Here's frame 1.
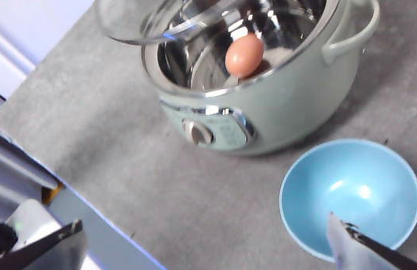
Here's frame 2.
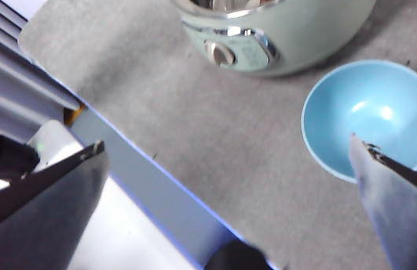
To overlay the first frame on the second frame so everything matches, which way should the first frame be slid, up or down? Up.
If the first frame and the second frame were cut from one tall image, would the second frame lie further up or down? Down.
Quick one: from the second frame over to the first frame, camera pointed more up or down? Up.
